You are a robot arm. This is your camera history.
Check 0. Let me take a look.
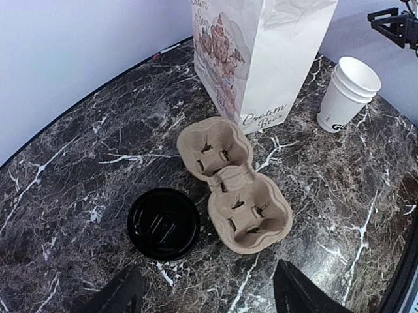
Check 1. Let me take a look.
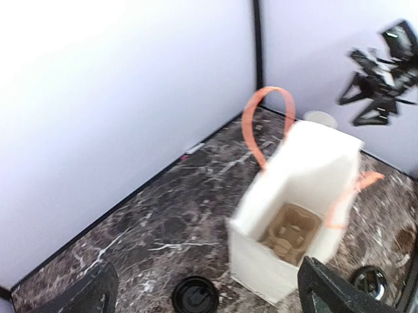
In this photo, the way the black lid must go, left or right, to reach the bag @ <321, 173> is right.
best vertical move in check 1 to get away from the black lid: up
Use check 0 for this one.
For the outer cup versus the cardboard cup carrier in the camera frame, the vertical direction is up.
